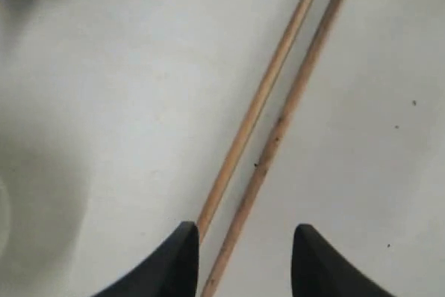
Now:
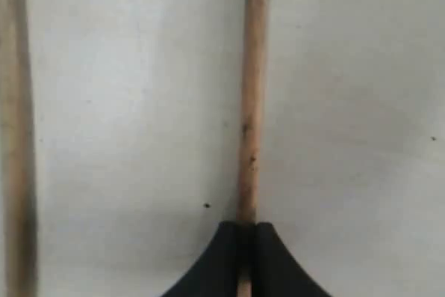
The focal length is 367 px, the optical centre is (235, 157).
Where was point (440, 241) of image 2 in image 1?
[411, 201]
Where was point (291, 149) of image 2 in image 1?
[314, 136]
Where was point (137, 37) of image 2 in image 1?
[231, 71]
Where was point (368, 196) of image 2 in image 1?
[362, 168]
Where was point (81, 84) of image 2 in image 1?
[199, 95]
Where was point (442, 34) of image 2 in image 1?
[402, 71]
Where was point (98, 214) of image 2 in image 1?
[199, 171]
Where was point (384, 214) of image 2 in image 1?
[373, 181]
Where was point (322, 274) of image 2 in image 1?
[334, 220]
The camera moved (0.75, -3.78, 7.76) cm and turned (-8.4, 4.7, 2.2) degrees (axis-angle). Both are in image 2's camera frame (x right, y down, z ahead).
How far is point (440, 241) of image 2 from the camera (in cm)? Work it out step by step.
Same point in image 1: (411, 201)
Lens distortion: small
Corrected for the turn = (411, 201) rotated by (8.4, -4.7, -2.2) degrees = (375, 140)
Parallax in y = 140 - 241 = -101 px
Pixels from centre = 140 - 157 = -17 px
Depth = (focal length * move down - pixels from centre * move ahead) / parallax = (367 * (-3.78) - (-17) * 7.76) / (-101) = (-1387.26 - (-131.92)) / (-101) = -1255.34 / (-101) = 12.4 cm
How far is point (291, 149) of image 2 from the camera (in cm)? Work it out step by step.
Same point in image 1: (314, 136)
Lens distortion: small
Corrected for the turn = (314, 136) rotated by (8.4, -4.7, -2.2) degrees = (282, 79)
Parallax in y = 79 - 149 = -70 px
Pixels from centre = 79 - 157 = -78 px
Depth = (focal length * move down - pixels from centre * move ahead) / parallax = (367 * (-3.78) - (-78) * 7.76) / (-70) = (-1387.26 - (-605.28)) / (-70) = -781.98 / (-70) = 11.2 cm
